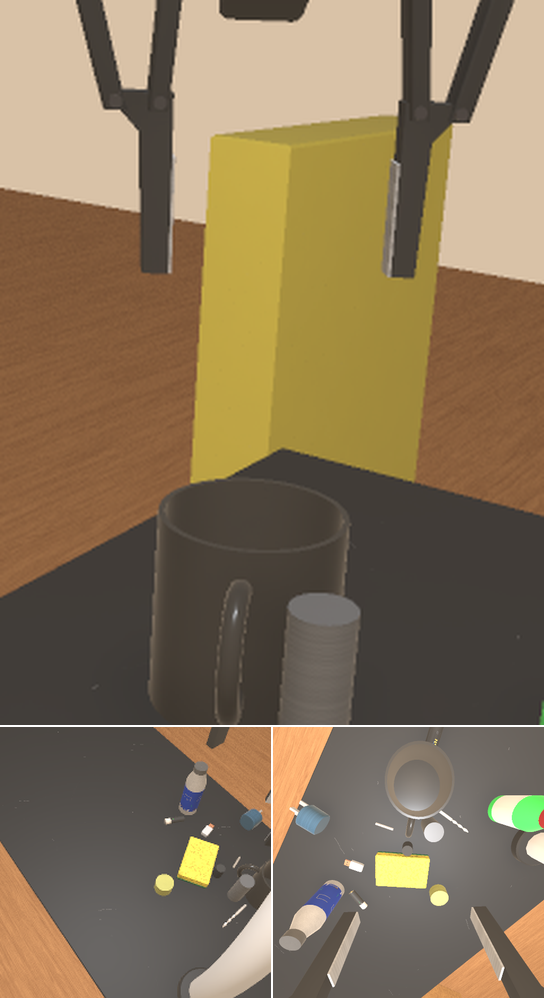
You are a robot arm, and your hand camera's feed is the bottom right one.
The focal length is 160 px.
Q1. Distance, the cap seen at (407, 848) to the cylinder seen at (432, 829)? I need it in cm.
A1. It's about 7.6 cm.

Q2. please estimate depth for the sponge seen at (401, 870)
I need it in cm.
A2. Estimated at 32.0 cm.

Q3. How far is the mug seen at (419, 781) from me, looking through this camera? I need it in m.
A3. Roughly 0.276 m from the viewpoint.

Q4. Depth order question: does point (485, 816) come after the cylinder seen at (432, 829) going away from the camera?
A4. yes

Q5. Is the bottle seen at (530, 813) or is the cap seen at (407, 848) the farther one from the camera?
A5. The cap sits farther back.

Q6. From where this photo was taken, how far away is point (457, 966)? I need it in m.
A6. About 0.474 m from the camera.

